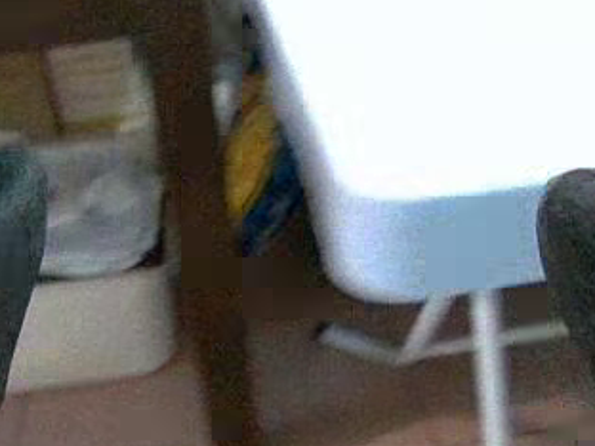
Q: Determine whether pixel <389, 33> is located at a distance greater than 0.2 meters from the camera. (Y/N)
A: Y
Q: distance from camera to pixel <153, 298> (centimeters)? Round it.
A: roughly 108 centimeters
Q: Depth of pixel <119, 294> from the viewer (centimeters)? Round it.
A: roughly 106 centimeters
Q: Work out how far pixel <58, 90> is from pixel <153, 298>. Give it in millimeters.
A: roughly 359 millimeters
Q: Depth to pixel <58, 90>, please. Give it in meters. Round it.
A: roughly 1.16 meters
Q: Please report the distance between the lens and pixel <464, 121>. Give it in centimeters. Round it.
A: roughly 28 centimeters
